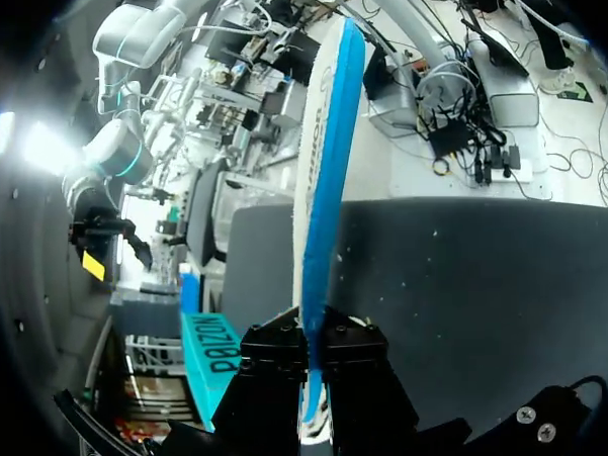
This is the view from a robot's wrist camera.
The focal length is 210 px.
Under 0.38 feet from the camera, the insole at pixel x=326, y=165? Format: JSON

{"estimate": true}

distance from the point at x=394, y=82 to the insole at pixel x=326, y=165, in feet? Format: JSON

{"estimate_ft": 3.3}

Not the pixel distance, the real one: how far is the point at x=206, y=157 from the point at x=211, y=221, in feet? Format: JSON

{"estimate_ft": 10.9}

Which would the camera see as farther away: the point at x=167, y=356 or the point at x=211, y=221? Format: JSON

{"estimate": "point at x=167, y=356"}

Is distance camera to the point at x=206, y=157 smaller than 20 feet? Format: JSON

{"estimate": true}

